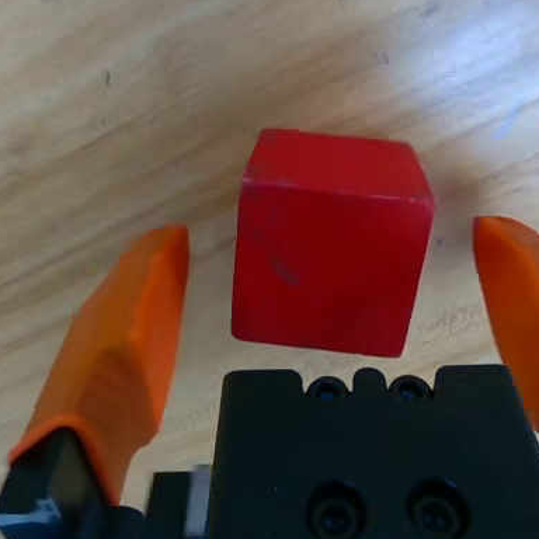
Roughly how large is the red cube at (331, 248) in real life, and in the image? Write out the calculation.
True span ≈ 5.3 cm
Edges: (320, 348), (344, 136)
Span in pixels = √((344 − 320)² + (348 − 136)²) = 213 px
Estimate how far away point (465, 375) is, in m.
0.080
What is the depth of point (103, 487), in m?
0.084
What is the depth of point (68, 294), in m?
0.174
